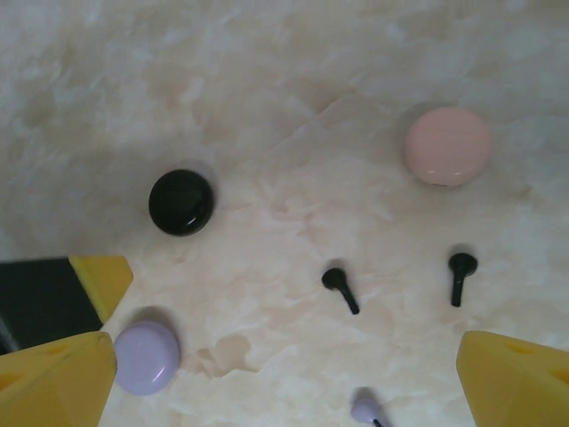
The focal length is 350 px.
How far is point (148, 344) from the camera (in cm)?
23.8
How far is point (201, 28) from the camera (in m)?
0.288
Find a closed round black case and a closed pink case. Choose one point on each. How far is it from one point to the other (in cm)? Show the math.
Closed round black case: at (180, 202), depth ≈ 24.6 cm
Closed pink case: at (447, 146), depth ≈ 21.0 cm
Gap in the image plane ≈ 17.4 cm
Depth gap = 24.6 - 21.0 = 3.6 cm
Distance = √(gap in the image plane² + depth gap²) = √(17.4² + 3.6²) = 17.8 cm
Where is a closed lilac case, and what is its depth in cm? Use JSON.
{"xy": [146, 357], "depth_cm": 23.8}
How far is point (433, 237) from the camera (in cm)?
22.2
